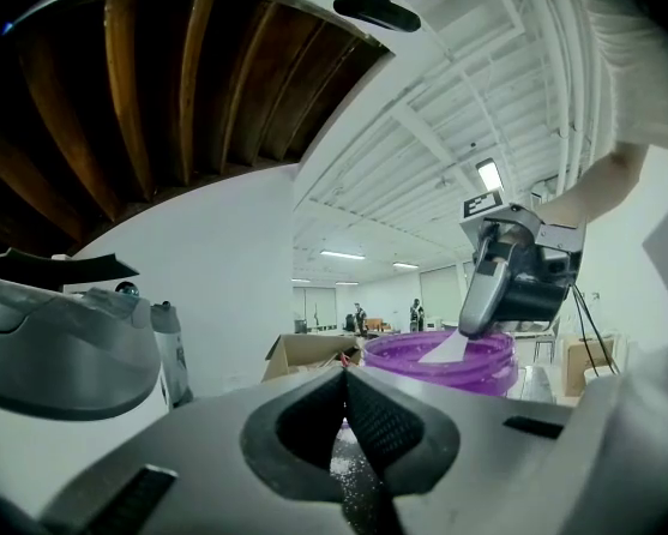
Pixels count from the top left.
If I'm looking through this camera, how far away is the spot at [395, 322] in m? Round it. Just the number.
5.0

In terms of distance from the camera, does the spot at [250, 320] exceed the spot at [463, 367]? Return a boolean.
True

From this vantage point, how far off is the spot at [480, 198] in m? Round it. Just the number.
0.2

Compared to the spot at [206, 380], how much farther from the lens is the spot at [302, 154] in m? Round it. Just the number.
0.6

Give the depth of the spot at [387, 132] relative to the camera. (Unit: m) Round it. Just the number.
1.5

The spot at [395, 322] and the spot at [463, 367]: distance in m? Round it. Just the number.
5.4

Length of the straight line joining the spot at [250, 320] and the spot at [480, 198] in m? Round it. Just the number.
1.5

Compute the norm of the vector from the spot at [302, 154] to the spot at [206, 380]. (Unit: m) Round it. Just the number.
2.1

